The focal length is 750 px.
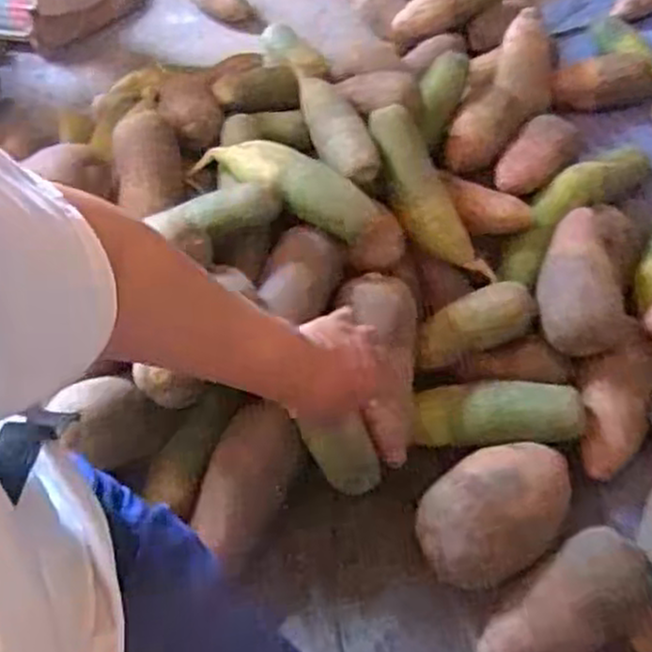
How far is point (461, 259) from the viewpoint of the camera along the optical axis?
787 millimetres

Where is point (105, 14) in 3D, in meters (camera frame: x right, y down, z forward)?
(-0.358, -0.503, 1.134)

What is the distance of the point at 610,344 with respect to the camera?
0.751 m

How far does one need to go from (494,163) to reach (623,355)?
258 mm

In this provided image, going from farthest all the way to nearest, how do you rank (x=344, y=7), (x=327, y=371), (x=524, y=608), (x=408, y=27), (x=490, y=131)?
(x=344, y=7) > (x=408, y=27) > (x=490, y=131) > (x=524, y=608) > (x=327, y=371)

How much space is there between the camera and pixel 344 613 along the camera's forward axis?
729mm

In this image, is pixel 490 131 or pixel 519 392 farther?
pixel 490 131

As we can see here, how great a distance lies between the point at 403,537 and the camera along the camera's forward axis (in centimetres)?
74.0

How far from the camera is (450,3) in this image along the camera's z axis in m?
1.040

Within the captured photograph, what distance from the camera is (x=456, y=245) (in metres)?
0.790

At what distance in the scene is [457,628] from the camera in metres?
0.702

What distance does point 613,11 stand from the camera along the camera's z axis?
108.0cm

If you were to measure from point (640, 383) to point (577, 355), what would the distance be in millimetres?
61

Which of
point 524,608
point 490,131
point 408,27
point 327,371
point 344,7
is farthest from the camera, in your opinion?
point 344,7

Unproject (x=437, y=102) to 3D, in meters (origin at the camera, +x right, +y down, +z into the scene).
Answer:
(0.135, -0.271, 0.879)

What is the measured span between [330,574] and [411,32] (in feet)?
2.410

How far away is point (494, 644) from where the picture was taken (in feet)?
2.262

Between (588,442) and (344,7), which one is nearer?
(588,442)

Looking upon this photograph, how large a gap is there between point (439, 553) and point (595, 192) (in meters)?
0.427

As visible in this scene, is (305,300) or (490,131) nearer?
(305,300)

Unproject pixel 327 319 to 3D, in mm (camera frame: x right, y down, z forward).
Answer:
(1, -8, 606)

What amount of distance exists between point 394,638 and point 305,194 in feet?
1.317

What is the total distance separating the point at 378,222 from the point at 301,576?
33.8cm
